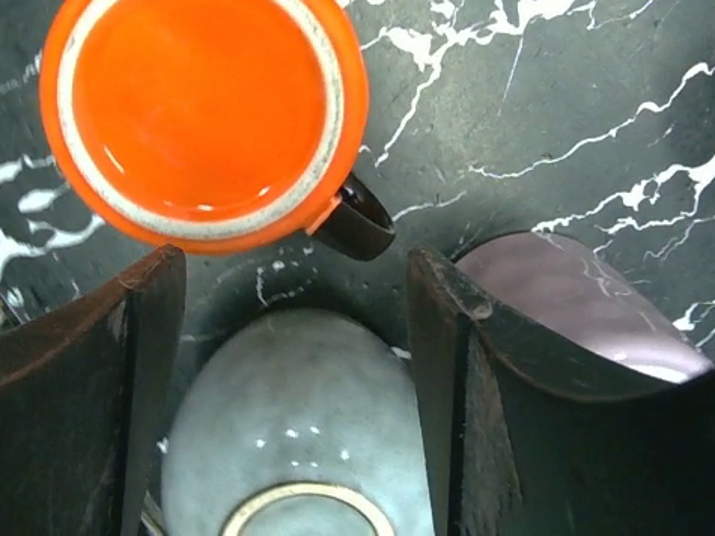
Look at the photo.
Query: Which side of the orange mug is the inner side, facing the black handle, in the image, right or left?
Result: Right
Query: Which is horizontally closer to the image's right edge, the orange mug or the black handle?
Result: The black handle
